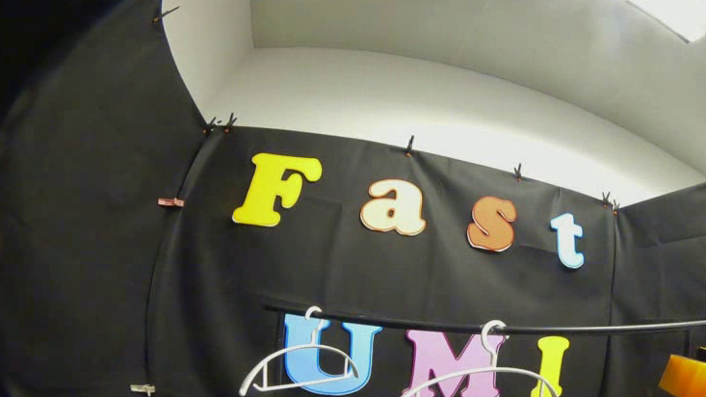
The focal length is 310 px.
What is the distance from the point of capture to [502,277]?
948mm

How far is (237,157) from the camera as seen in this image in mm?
1185

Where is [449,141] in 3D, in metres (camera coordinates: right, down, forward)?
(0.532, -0.393, 1.708)

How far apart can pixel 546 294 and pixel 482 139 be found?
1157mm

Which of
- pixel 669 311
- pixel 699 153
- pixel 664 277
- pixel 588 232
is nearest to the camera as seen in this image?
pixel 669 311

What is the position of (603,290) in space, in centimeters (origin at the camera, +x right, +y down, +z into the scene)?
(91.9, 35.7, 81.3)

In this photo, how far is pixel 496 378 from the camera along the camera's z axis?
75.7cm

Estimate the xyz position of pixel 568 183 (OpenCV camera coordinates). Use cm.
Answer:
(97.7, -12.7, 118.0)

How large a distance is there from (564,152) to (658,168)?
3.281 ft

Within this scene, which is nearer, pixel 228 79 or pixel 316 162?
pixel 316 162

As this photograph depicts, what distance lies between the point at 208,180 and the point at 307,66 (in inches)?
54.73

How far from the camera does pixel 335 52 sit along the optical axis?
7.089 ft

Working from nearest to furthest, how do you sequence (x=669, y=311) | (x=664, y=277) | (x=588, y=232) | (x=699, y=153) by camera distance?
1. (x=669, y=311)
2. (x=664, y=277)
3. (x=588, y=232)
4. (x=699, y=153)

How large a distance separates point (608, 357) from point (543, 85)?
6.990 ft

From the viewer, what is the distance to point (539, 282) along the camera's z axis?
927 mm

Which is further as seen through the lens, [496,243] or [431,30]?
[431,30]

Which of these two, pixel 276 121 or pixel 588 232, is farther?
pixel 276 121

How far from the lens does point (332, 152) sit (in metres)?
1.206

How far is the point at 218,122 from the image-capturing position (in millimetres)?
1308

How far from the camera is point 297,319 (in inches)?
34.78

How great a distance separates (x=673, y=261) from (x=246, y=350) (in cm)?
152.4

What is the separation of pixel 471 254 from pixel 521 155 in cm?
102.7

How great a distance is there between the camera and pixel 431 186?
1.138 m
